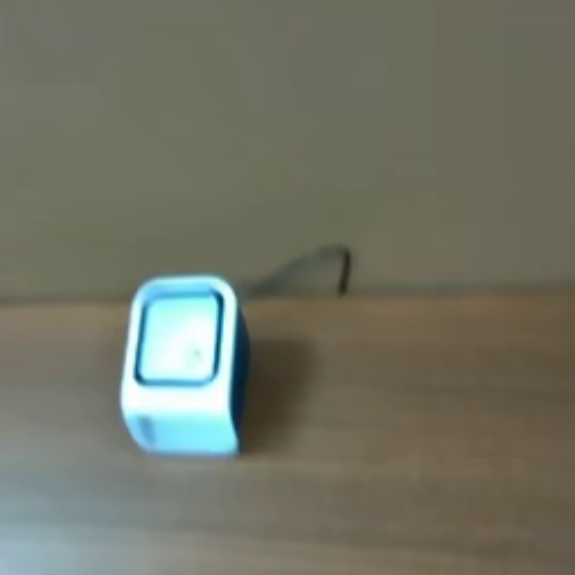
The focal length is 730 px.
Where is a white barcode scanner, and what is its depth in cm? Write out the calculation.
Position in the image: (188, 343)
Edge pixels: (178, 454), (192, 276)
Size in pixels = sqrt((192 - 178)^2 + (454 - 276)^2) = 179 px
Actual size: about 14.3 cm
Depth = focal length * actual size / size in pixels = 730 * 14.3 / 179 = 58.3 cm
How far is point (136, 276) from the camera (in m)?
0.705
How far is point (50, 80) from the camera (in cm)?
54.3
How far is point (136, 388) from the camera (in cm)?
57.0
